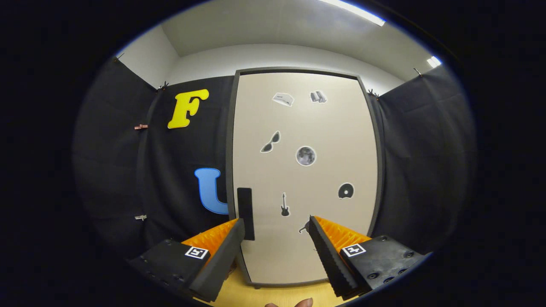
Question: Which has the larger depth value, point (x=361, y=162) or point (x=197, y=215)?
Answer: Point (x=197, y=215)

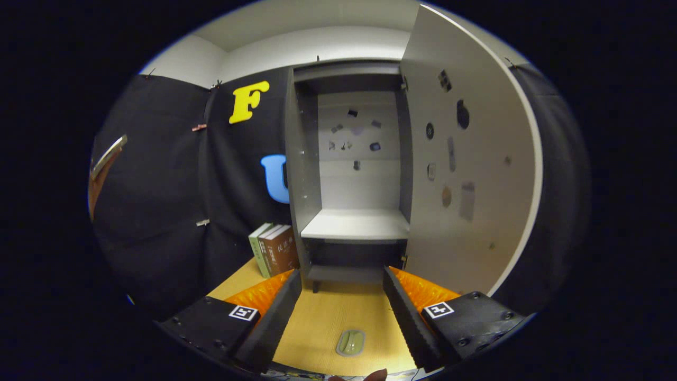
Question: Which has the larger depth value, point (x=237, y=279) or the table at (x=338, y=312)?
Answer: Point (x=237, y=279)

